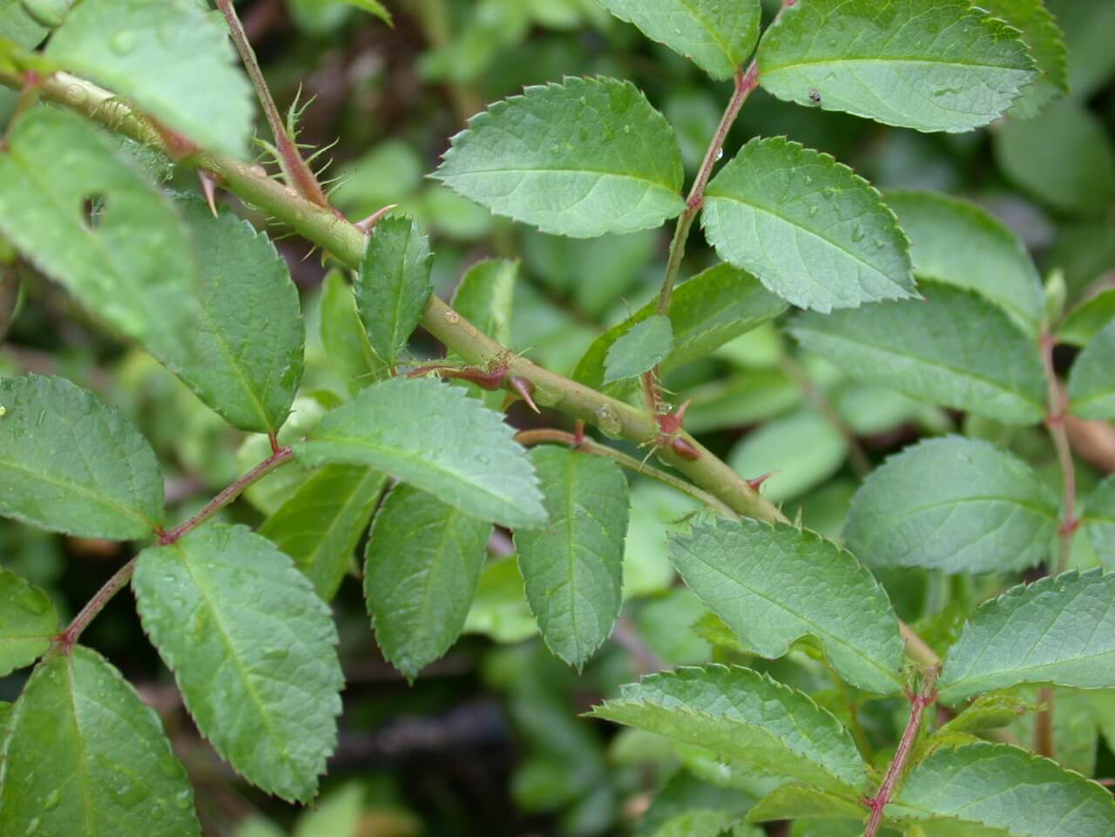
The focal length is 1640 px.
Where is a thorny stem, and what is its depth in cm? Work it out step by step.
Position in the image: (435, 314)
Edge pixels: (0, 72), (936, 662)
Size in pixels = √((936 − 0)² + (662 − 72)²) = 1106 px
True size ≈ 12.7 cm
Distance = focal length × true size / size in pixels = 1640 × 12.7 / 1106 = 18.8 cm
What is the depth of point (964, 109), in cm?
18.2
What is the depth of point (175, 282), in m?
0.15
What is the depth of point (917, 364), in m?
0.23
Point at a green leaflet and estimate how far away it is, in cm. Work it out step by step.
Position in the image: (246, 653)
Edge pixels: (187, 534), (314, 793)
Size in pixels = √((314 − 187)² + (793 − 534)²) = 288 px
True size ≈ 3.0 cm
Distance = focal length × true size / size in pixels = 1640 × 3.0 / 288 = 17.1 cm
